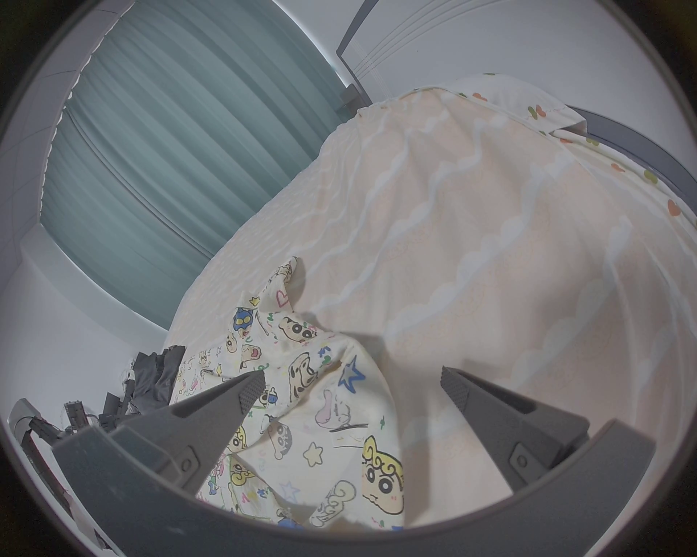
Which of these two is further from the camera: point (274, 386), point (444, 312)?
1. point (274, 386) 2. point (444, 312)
1
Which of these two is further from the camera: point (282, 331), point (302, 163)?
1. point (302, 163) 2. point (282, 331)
1
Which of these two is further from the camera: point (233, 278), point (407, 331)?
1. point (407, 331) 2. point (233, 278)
2
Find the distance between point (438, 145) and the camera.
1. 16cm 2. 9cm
1
